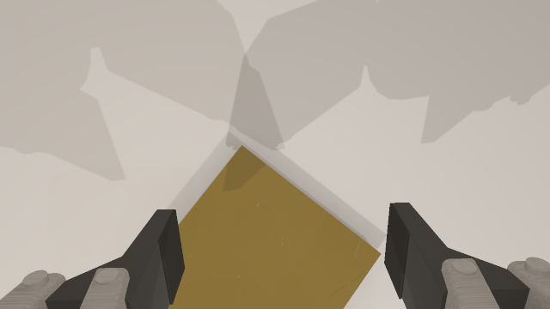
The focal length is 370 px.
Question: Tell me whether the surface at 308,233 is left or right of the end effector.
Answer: Right.

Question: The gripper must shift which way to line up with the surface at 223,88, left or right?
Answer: Left.

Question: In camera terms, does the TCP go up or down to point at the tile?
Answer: Down.

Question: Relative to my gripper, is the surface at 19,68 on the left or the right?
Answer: Left.

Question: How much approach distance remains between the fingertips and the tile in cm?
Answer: 2.3 cm.

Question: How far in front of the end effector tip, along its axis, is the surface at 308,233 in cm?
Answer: 2.7 cm.

